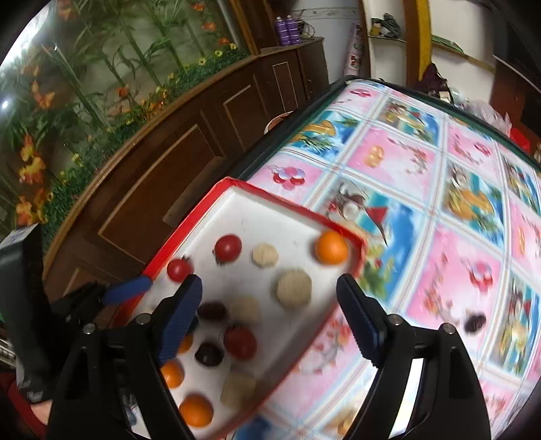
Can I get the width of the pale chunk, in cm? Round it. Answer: 3
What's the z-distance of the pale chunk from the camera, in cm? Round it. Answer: 21
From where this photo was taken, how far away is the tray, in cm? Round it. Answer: 23
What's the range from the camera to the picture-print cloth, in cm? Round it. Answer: 24
